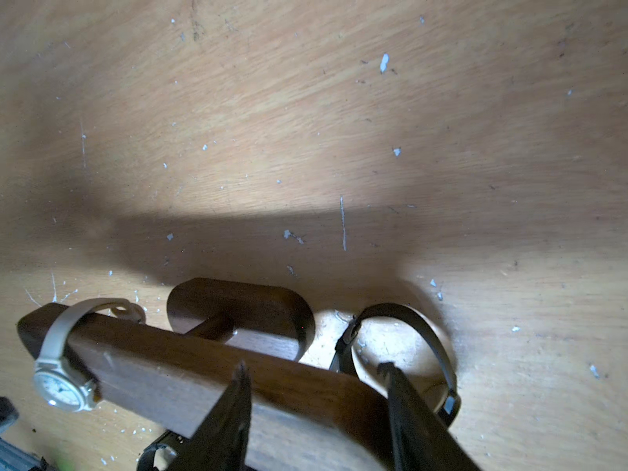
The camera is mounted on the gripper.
**Question:** camera to point x=573, y=431 distance pls
**Answer:** around 0.13 meters

**Question:** Range to point x=347, y=390?
**Answer:** around 0.09 meters

**Question:** How far off is point x=573, y=431 from point x=347, y=390?
**Answer:** around 0.13 meters

**Question:** Point x=488, y=243: less than 0.06 meters from camera?
**Answer:** no

**Question:** Distance of point x=53, y=198 from the lens?
**Answer:** around 0.30 meters

**Question:** How far back from the lens is point x=141, y=115?
**Answer:** around 0.22 meters

